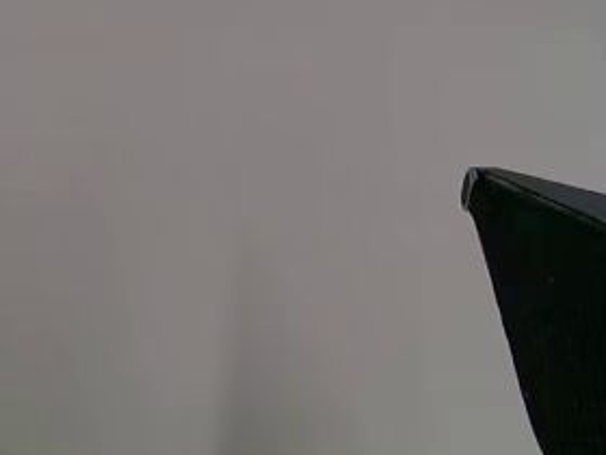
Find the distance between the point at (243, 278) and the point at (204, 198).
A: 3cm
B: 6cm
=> A
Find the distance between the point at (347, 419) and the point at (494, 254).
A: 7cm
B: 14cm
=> A
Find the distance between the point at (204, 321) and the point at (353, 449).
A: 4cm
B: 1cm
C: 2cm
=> A
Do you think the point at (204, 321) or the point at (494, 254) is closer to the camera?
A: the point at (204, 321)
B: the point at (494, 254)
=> B
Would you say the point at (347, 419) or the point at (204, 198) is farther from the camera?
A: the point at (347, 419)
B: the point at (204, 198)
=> B
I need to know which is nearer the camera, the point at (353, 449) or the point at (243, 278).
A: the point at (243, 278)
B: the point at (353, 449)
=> B
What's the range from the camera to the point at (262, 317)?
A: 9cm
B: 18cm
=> B
